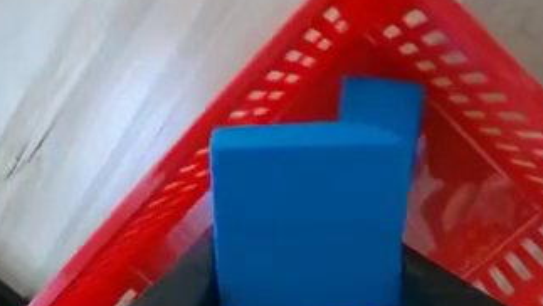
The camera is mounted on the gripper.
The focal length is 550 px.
Next, the distance between the spot at pixel x=451, y=205 and the spot at pixel x=523, y=89. Use metres. Roughly is fine. 0.07
What's the spatial distance between the spot at pixel x=199, y=195 and the spot at pixel x=269, y=113 (metres)? Roughly is fine. 0.04
How much distance separates the camera from the spot at pixel x=411, y=232 (metres)? Roughly is fine. 0.19
The spot at pixel x=451, y=205 — depth (metres)? Roughly is fine. 0.18
Estimate depth: the spot at pixel x=523, y=89. Use metres. Roughly is fine. 0.12
Guess how far the spot at pixel x=283, y=5 is from the lens. Use metres. Roughly is fine. 0.18
